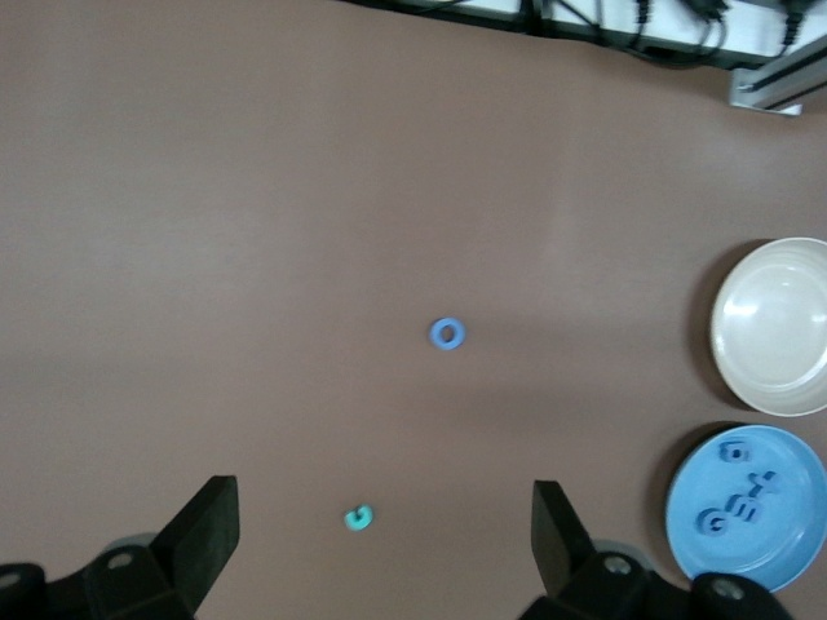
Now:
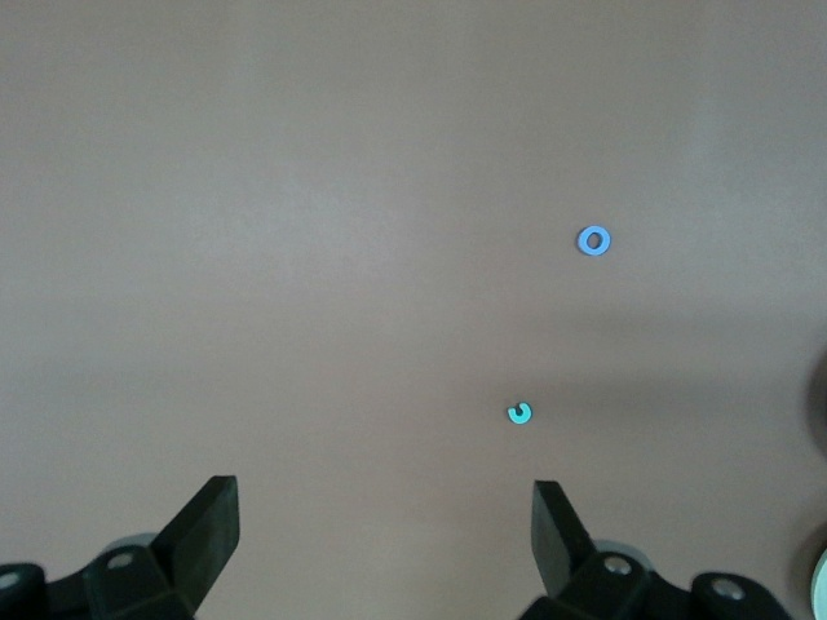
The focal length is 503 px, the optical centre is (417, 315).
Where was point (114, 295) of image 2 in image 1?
out of view
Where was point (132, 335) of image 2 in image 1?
out of view
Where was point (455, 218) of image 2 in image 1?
[296, 299]
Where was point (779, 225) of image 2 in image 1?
[629, 327]
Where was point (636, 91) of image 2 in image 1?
[496, 179]
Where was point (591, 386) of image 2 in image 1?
[438, 489]
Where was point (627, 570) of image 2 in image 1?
on the gripper
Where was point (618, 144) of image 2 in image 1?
[475, 232]
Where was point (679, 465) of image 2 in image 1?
[526, 572]
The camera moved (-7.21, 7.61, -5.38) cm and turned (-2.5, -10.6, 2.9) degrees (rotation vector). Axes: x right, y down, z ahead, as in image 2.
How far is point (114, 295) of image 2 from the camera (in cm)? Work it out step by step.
Match in image 1: out of view, so can't triangulate
Depth: about 61.5 cm
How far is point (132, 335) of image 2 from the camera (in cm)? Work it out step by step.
Match in image 1: out of view, so can't triangulate
Depth: about 61.9 cm
